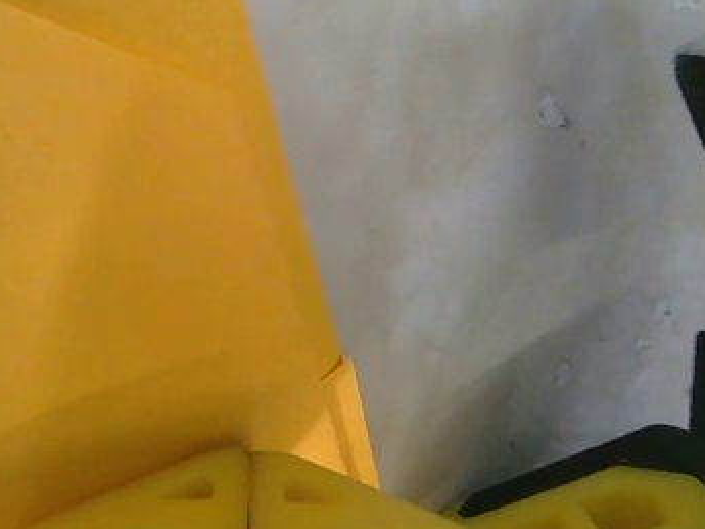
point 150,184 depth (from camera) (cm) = 8
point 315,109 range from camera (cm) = 9
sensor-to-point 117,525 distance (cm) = 7
